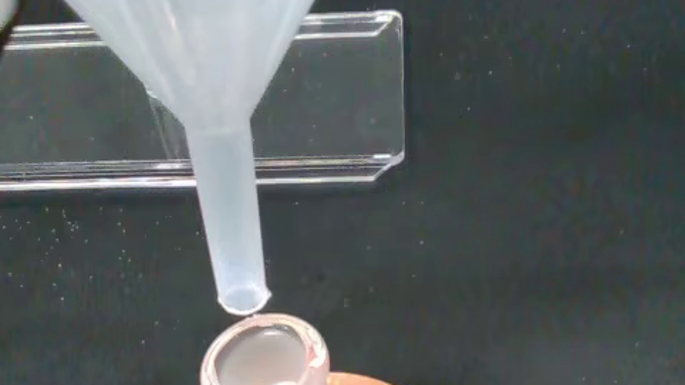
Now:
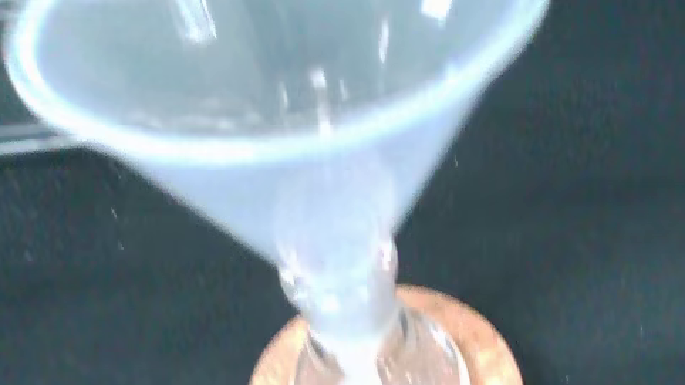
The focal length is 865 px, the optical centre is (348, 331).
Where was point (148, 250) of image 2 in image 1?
[92, 307]
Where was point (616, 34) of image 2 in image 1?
[590, 124]
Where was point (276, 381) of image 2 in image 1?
out of view
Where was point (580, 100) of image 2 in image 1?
[550, 187]
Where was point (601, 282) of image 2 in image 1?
[560, 378]
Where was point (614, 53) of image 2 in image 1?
[587, 143]
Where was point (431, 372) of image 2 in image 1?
out of view
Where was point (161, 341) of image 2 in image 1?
out of view
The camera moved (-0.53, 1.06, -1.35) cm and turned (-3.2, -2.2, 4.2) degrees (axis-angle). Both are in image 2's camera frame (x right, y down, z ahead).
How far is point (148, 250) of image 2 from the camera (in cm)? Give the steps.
Match in image 1: (92, 307)
Lens distortion: small
Corrected for the turn = (92, 307) rotated by (3.2, 2.2, -4.2) degrees = (124, 277)
Shift in y = 277 − 250 = 27 px
Pixels from centre = 277 − 331 = -54 px
Depth = (focal length × move down − pixels from centre × move ahead) ÷ shift = (865 × 1.06 − (-54) × (-1.35)) ÷ 27 = (916.9 − 72.9) ÷ 27 = 844 ÷ 27 = 31.3 cm
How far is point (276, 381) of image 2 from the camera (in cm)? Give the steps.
Match in image 1: out of view, so can't triangulate
Estimated depth ≈ 24.6 cm
